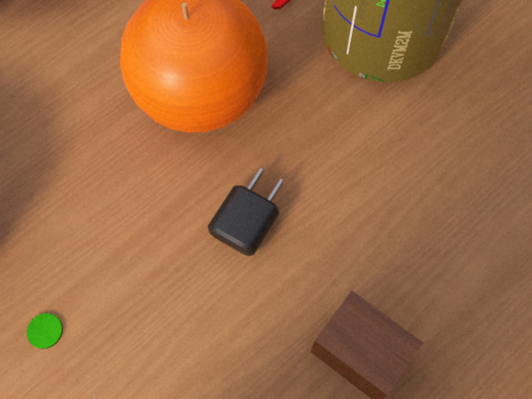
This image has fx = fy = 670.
- How far do you reckon the block near (366, 347) is from the charger near (245, 218)? (Unit: inches)
- 3.6 inches.
- How far do you reckon the spot at (464, 13) is from the spot at (219, 77)? (Unit: inches)
- 7.0 inches.
- How far do you reckon the coin near (44, 331) is from the spot at (343, 360)? (Unit: inches)
- 6.1 inches.
- How far do you reckon the spot at (247, 107) is from the spot at (126, 96)? (Unit: inches)
- 3.3 inches.
- How far do you reckon the spot at (383, 386) is from the spot at (221, 115)? (Unit: inches)
- 6.1 inches.
